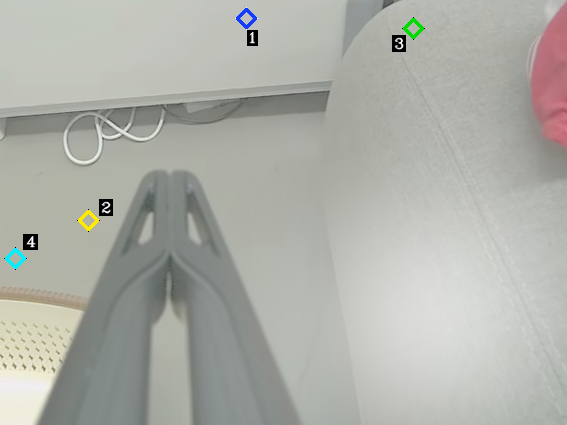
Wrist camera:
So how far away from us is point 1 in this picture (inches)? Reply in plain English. Looks like 27.7 inches.
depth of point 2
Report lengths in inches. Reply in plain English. About 27.1 inches.
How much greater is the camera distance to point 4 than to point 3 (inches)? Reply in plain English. 8.8 inches more distance.
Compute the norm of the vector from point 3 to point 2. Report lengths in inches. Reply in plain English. Looks like 20.8 inches.
